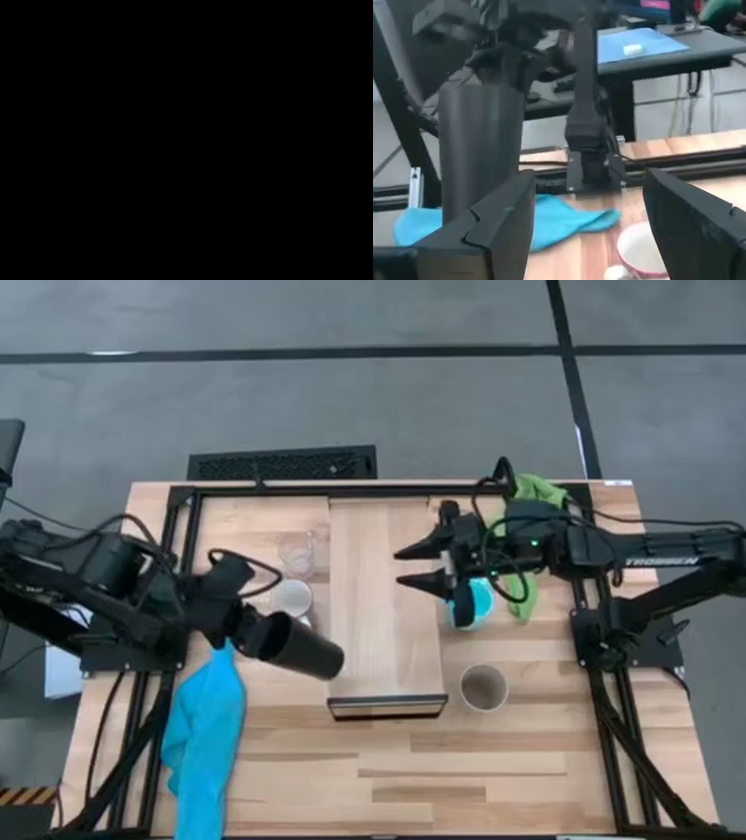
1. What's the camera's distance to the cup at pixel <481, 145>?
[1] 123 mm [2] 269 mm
2
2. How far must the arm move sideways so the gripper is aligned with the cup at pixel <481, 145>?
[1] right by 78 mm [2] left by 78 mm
2
